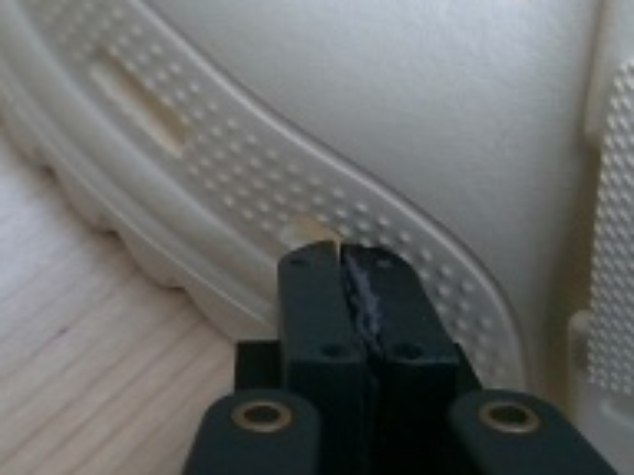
The spot at (569, 357) appears at a camera distance of 98 mm.
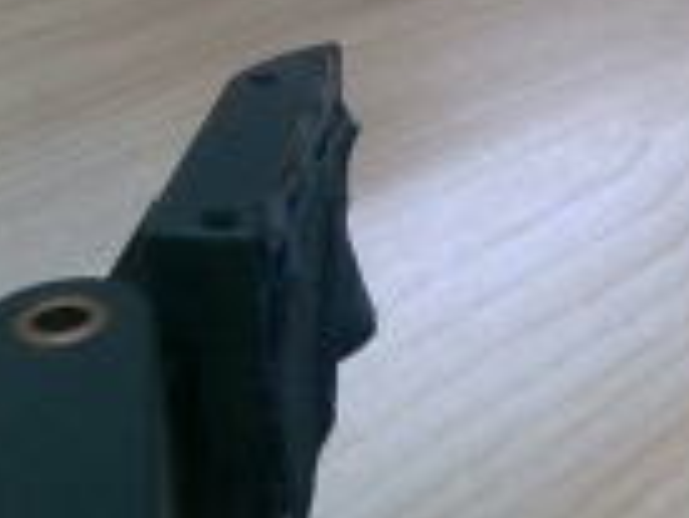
The spot at (414, 399) appears at a camera distance of 203 mm.
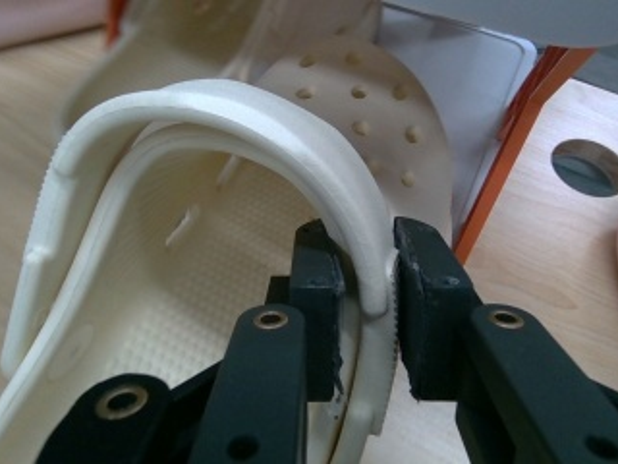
The spot at (340, 64) appears at a camera distance of 181 mm.
